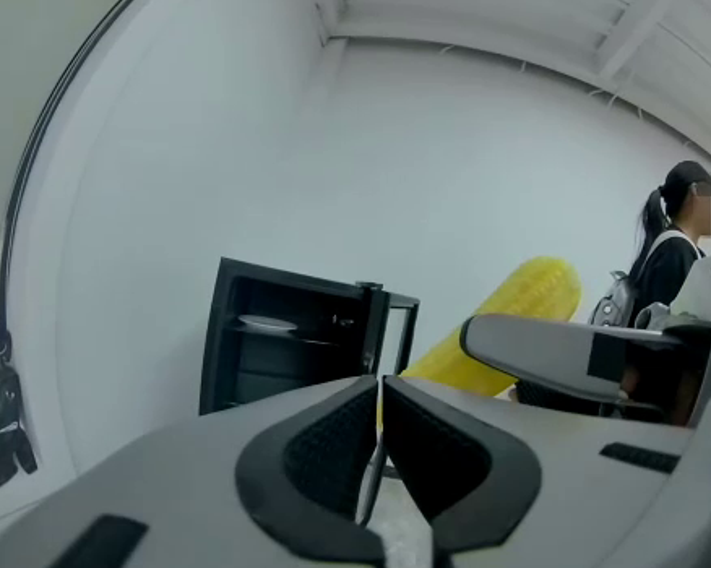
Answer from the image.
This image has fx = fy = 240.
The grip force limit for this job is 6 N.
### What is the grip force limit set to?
6 N

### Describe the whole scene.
A gripper with black-padded fingers is in the foreground of a room with plain pale walls. Beyond it are an open black cabinet that looks like a mini fridge and a long yellow object that looks like corn. A person with a dark ponytail and a backpack is at the right edge.

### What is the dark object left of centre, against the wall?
It is a small black cabinet, like a mini fridge, with its door open.

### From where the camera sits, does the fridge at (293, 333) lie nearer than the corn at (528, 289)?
No.

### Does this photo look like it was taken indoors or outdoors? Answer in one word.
Indoors

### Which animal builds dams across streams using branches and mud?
The beaver

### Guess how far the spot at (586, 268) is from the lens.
40.8 inches.

